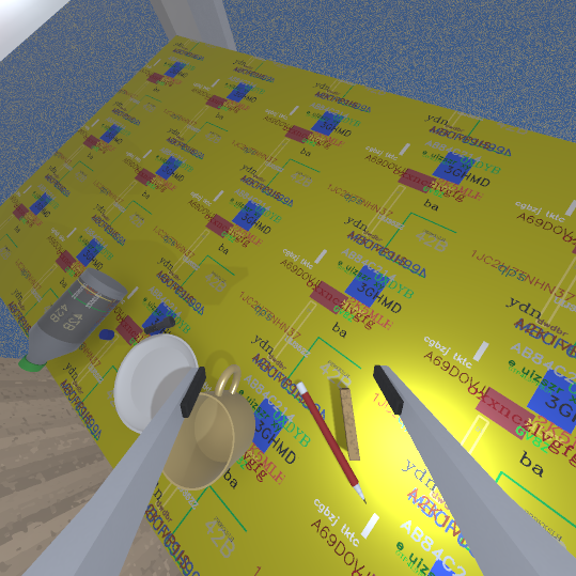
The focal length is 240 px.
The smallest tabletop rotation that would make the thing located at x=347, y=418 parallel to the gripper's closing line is 87°.
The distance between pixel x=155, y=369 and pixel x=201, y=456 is 14.7 cm.
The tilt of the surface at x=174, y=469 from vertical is 1°.
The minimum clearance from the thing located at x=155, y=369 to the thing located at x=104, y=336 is 5.7 cm.
